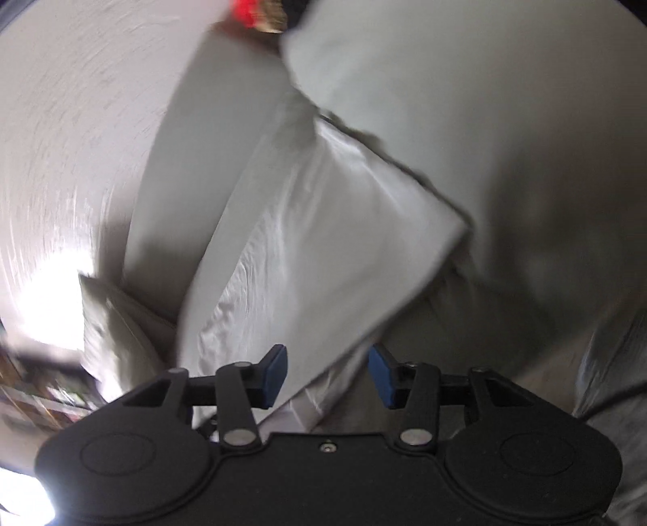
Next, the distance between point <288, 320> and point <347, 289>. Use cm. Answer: Going straight from point <288, 320> to point <347, 289> covers 9.1 centimeters.
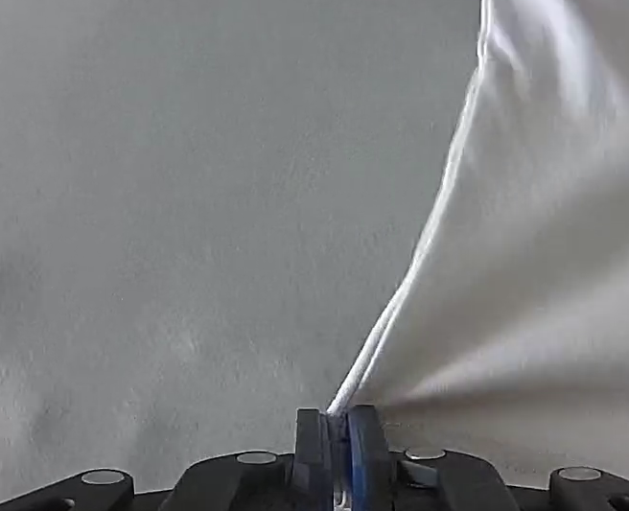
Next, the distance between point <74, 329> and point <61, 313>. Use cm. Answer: Going straight from point <74, 329> to point <61, 313> covers 0.8 centimeters.
